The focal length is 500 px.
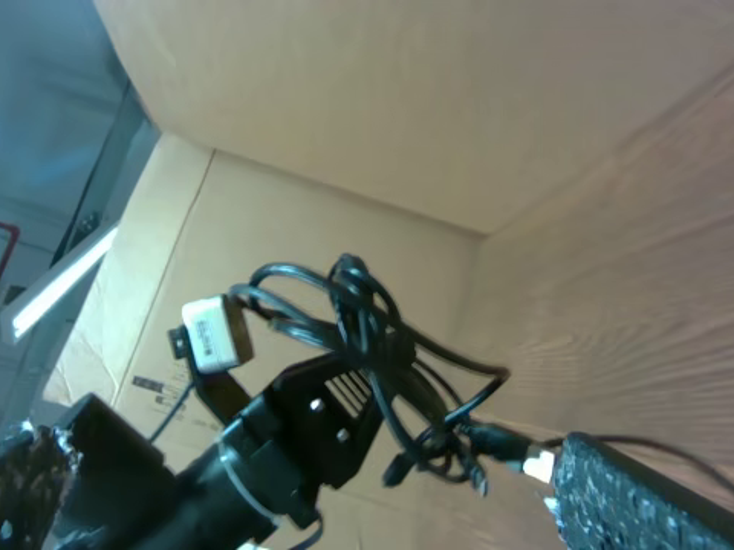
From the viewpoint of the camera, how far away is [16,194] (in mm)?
2751

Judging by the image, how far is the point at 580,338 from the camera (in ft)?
2.067

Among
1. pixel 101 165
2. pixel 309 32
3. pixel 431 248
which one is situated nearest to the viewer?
pixel 309 32

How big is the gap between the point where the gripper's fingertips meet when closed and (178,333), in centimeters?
19.6

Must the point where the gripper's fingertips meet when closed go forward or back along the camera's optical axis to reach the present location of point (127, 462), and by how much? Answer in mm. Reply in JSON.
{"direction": "forward", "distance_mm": 160}

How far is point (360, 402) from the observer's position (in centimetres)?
27.8

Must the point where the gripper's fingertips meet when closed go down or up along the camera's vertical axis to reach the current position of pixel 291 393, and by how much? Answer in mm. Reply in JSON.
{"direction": "down", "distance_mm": 29}

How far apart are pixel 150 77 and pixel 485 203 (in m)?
0.645

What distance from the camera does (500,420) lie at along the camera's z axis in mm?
771

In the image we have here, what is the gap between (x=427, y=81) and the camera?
25.29 inches

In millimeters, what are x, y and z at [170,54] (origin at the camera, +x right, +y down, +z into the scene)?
(-311, -351, 755)

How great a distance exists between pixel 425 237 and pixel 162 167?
24.88 inches

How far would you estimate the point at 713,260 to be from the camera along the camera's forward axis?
0.462 metres

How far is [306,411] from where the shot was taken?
263 mm

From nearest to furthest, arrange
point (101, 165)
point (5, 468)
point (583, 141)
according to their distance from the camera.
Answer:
point (5, 468), point (583, 141), point (101, 165)

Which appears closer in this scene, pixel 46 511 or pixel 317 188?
pixel 46 511

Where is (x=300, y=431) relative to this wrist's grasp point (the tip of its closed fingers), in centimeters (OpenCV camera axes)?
(-2.6, 4.9, 16.7)

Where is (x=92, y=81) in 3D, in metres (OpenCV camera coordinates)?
(-1.724, -1.218, 2.946)

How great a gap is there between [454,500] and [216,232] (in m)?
0.718

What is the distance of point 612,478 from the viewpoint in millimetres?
82

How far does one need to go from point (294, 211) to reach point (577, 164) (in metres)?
0.613

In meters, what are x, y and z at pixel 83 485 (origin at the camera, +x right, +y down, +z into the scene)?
(-0.142, 0.106, 0.236)

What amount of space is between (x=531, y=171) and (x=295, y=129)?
0.397 m

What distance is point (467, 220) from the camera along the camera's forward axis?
1023mm

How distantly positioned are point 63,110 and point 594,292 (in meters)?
3.288

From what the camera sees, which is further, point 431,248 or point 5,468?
point 431,248

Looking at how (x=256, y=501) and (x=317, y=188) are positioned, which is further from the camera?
(x=317, y=188)
